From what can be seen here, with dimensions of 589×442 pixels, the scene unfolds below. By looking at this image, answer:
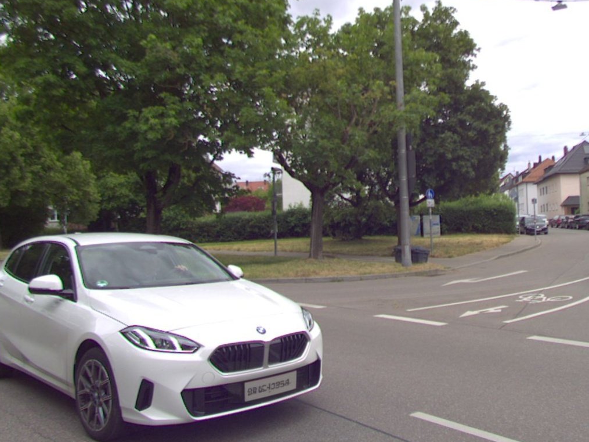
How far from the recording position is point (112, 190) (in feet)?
152

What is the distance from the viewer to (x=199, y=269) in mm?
6097

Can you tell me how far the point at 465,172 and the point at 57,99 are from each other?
16372 millimetres

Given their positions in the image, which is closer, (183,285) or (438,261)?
(183,285)

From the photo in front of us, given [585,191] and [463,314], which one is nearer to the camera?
[463,314]

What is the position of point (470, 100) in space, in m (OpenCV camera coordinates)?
(8.03, -5.36, 25.65)

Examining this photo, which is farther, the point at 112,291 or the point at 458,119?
the point at 458,119

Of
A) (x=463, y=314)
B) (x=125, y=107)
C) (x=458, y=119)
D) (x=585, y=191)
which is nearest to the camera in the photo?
(x=463, y=314)

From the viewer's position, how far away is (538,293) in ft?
39.4

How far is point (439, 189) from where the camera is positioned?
2655cm

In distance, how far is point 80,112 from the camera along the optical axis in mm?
25094

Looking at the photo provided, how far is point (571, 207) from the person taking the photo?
75423mm

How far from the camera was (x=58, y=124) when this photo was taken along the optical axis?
79.1 feet

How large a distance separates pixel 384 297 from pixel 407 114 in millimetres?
5789

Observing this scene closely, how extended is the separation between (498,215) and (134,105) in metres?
26.2

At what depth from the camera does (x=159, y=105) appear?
801 inches

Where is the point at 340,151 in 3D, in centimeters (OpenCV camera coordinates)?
(163, -232, 1984)

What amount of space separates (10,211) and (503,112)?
103 ft

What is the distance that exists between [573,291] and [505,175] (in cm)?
1791

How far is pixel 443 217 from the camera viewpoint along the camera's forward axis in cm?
3955

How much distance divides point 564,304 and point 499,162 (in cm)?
1756

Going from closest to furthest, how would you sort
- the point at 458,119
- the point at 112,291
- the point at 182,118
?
1. the point at 112,291
2. the point at 182,118
3. the point at 458,119

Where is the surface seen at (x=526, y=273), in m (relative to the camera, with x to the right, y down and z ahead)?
(7.13, 1.57, 17.13)
